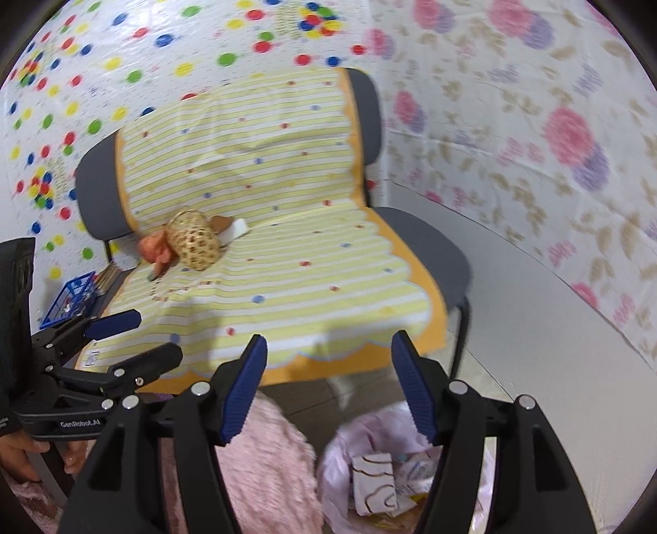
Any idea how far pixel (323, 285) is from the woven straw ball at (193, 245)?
21.7 centimetres
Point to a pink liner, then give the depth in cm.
(357, 442), 34.7 centimetres
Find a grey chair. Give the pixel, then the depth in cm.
(427, 251), 36.0 centimetres
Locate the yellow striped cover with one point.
(288, 263)
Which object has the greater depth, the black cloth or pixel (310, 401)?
No black cloth in view
